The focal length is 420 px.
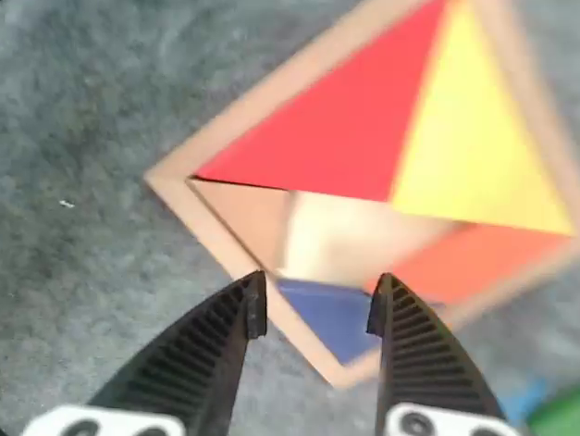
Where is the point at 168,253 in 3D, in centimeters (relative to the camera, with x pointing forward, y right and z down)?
(16.2, -4.7, 1.4)

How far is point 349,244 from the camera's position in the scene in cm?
15.9

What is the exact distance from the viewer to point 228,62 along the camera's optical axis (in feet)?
0.45

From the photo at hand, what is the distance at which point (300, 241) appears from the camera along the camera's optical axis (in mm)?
158

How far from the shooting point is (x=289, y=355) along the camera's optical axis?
179 millimetres

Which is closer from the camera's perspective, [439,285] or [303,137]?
[303,137]

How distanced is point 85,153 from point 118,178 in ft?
0.04

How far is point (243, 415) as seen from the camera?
191mm

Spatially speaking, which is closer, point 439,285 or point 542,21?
point 542,21

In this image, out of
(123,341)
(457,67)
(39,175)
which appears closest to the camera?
(457,67)

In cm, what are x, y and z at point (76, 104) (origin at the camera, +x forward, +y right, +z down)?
(14.1, -7.1, -3.8)

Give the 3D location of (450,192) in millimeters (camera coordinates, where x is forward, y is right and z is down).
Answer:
(143, 55, -9)

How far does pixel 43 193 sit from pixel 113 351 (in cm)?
7.1

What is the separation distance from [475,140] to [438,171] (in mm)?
15

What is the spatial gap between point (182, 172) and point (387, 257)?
0.08 m

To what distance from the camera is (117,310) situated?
171 millimetres

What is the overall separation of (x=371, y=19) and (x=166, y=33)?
0.06 meters

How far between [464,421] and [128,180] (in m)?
0.13

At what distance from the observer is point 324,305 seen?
0.16 m

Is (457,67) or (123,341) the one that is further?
(123,341)

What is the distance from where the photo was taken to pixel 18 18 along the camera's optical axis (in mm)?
131

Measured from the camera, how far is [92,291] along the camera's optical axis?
16.7 centimetres

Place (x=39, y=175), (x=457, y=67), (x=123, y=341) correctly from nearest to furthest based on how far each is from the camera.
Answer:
(x=457, y=67), (x=39, y=175), (x=123, y=341)
